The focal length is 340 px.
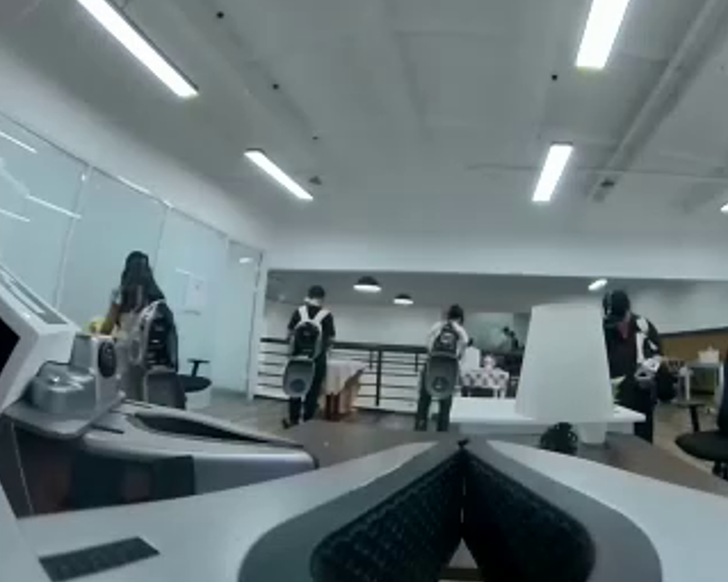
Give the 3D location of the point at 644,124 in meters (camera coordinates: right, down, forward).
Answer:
(2.825, -1.780, 2.557)

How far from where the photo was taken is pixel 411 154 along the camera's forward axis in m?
4.321

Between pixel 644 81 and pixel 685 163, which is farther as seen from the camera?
pixel 685 163

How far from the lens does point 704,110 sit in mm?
2027

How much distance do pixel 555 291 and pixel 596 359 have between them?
520.0 centimetres

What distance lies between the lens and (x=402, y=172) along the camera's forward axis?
4.884 metres

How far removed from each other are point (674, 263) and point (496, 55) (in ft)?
13.258

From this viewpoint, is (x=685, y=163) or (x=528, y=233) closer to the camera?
(x=685, y=163)

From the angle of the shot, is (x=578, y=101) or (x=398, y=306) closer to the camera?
(x=578, y=101)

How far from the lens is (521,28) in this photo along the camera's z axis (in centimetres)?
213.4

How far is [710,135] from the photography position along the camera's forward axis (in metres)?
2.278

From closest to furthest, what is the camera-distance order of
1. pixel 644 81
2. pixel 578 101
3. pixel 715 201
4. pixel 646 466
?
pixel 646 466
pixel 644 81
pixel 578 101
pixel 715 201

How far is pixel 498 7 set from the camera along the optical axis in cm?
202.3

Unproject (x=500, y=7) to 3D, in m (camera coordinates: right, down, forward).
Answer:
(0.901, -2.186, 2.016)

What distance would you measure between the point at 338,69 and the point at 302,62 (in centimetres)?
36.2

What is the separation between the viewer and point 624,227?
402.2 centimetres

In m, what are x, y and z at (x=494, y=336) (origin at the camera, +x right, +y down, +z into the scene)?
(2.071, 0.772, 5.317)

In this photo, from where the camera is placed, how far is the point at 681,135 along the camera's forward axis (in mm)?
2490

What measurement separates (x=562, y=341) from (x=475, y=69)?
3.193 meters

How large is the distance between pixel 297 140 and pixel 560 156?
3287 millimetres

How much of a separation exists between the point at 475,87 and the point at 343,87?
4.504 ft

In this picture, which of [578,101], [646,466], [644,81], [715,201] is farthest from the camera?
[715,201]

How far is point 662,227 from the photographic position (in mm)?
3802
